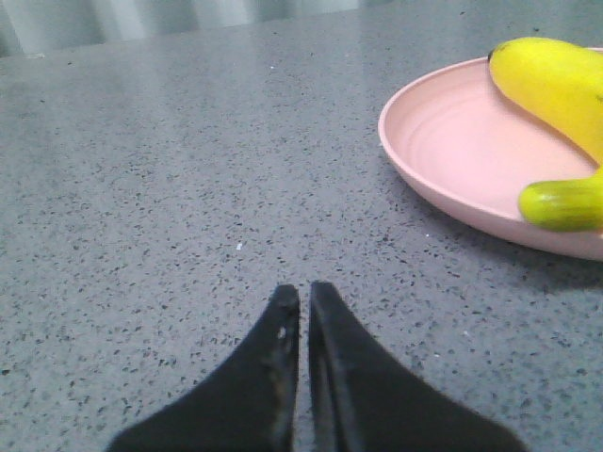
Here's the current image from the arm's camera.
How far does the camera sit from the plate at 452,152?

around 26.3 centimetres

Which is nearer to the camera, would you say: the spot at pixel 319,83 or the spot at pixel 173,277?

the spot at pixel 173,277

Figure out whether the banana at 556,85 or the spot at pixel 83,37 is nearer the camera.

the banana at 556,85

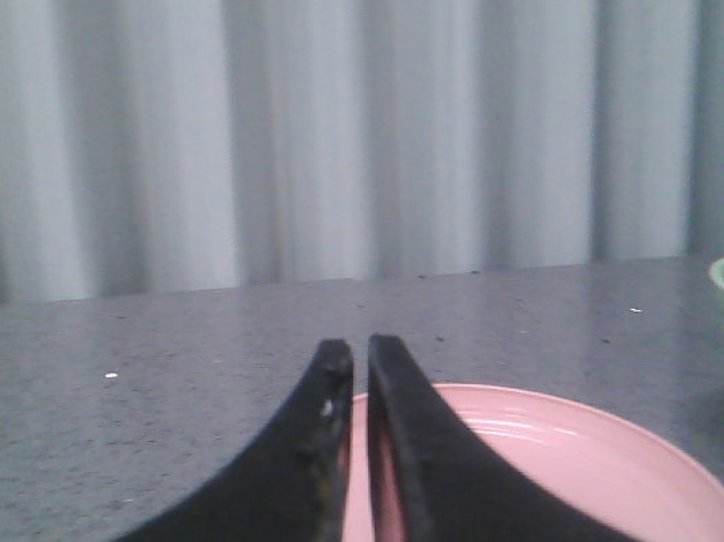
How far does the camera sit from the spot at pixel 398,316?

around 60.8 centimetres

Which is nearer to the camera, would you say: the spot at pixel 84,436 or the pink plate at 600,469?

the pink plate at 600,469

Figure out whether the spot at pixel 608,411 or the spot at pixel 368,97 is nearer the camera.

the spot at pixel 608,411

